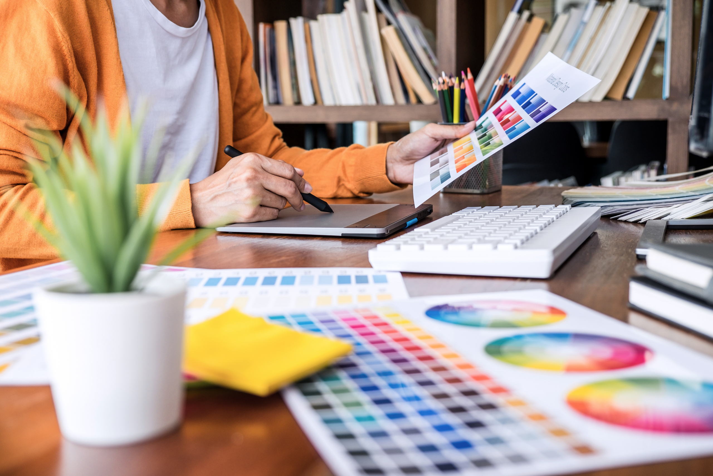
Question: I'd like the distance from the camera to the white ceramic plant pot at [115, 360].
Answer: 57.6 centimetres

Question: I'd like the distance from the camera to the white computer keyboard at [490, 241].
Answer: 84.0 centimetres

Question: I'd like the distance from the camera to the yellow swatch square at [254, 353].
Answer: 63.3 centimetres

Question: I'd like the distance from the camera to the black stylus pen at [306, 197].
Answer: 116.0 centimetres

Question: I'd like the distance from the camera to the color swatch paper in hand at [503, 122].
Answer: 112.2 centimetres

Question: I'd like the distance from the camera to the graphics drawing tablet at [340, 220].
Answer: 108.1 centimetres

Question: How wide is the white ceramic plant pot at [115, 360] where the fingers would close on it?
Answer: 8.1 centimetres

